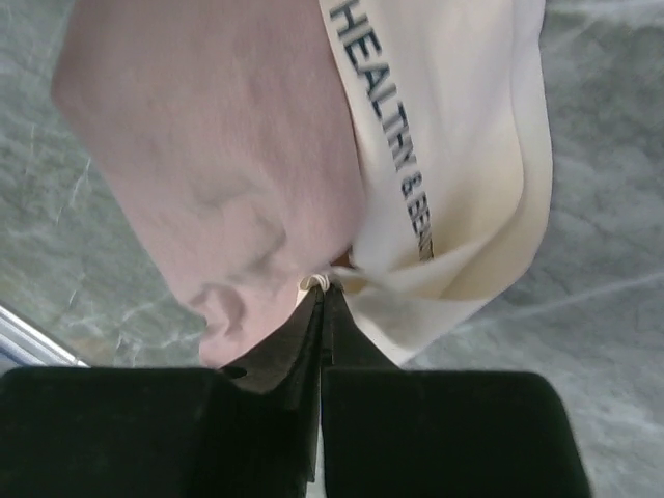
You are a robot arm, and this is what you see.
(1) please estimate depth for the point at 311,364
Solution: The depth is 83 mm.
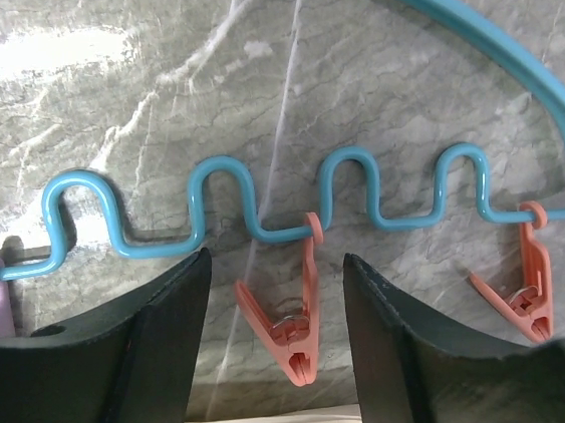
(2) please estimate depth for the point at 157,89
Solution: The depth is 129 mm.
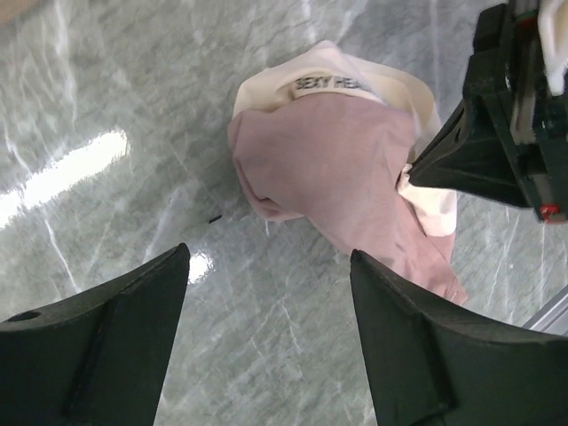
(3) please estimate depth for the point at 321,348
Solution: The depth is 283 mm.
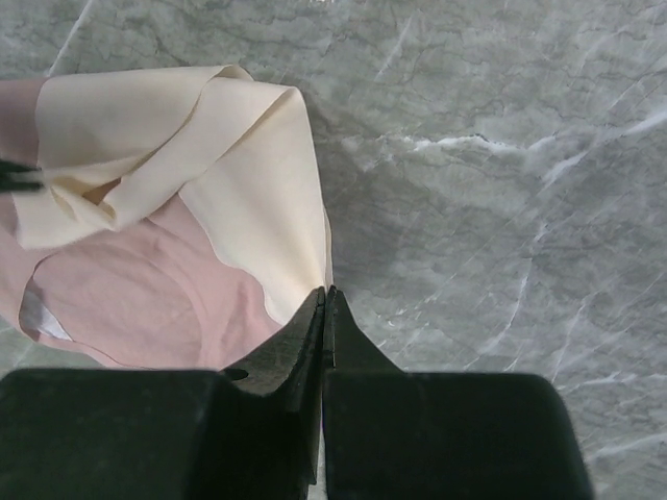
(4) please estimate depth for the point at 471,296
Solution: The depth is 226 mm.
